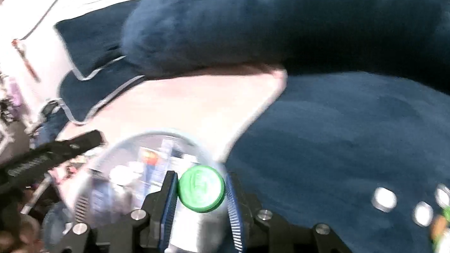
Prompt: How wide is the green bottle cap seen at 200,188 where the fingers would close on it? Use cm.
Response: 3.0 cm

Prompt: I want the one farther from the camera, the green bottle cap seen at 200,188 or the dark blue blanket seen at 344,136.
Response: the dark blue blanket

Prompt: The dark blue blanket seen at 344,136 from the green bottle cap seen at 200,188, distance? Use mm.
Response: 303 mm

